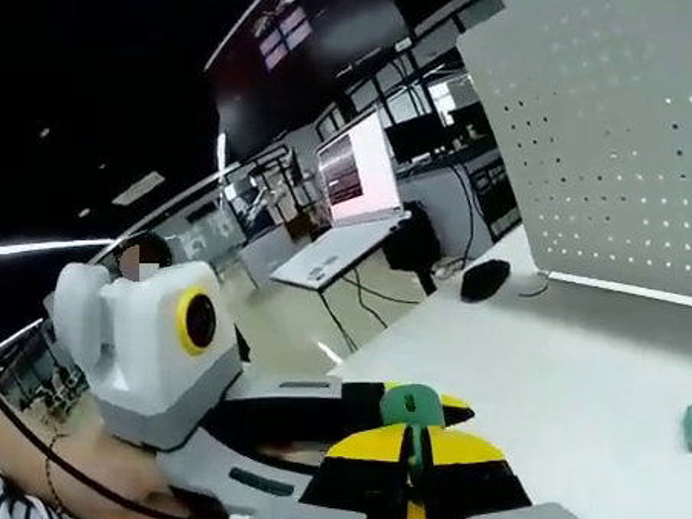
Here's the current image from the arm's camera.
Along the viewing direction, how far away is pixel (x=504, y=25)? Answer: about 26.7 centimeters
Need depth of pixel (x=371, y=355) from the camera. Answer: about 48.0 centimeters
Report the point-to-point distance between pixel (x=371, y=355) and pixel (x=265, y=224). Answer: about 440.3 centimeters
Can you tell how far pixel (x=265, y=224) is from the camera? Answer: about 465.6 centimeters
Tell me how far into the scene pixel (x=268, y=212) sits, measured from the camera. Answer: about 459.6 centimeters
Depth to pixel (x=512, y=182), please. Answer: about 39.7 centimeters
